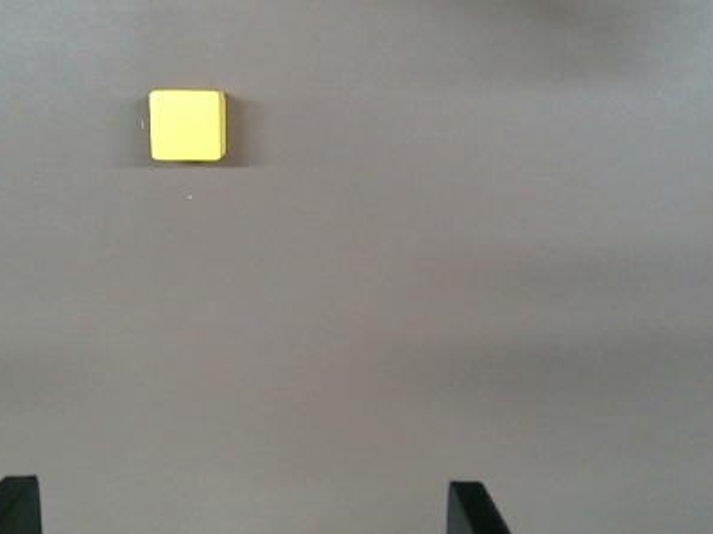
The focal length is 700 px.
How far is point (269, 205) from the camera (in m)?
0.558
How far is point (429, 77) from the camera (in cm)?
53.7
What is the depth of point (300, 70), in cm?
53.6
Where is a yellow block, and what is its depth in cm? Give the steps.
Pixel: (187, 119)
Opposite edges: (151, 125), (224, 125)
Apparent size = 224 - 151 = 73 px
True size: about 5.3 cm
Depth = focal length * true size / apparent size = 700 * 5.3 / 73 = 50.8 cm
